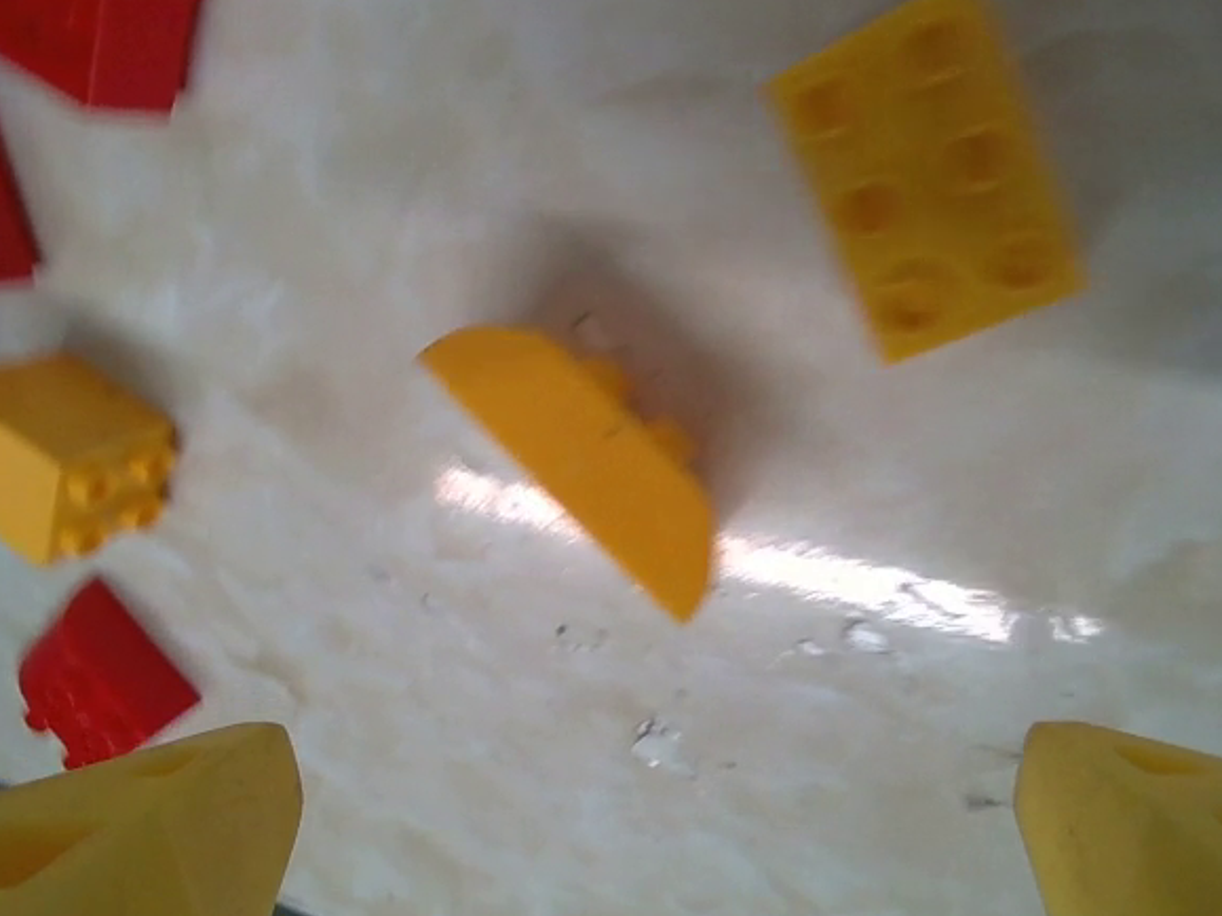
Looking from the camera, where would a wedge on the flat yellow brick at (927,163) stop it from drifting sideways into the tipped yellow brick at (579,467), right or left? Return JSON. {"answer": "left"}
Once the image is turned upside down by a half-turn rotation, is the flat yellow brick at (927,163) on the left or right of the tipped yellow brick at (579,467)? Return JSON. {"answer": "left"}
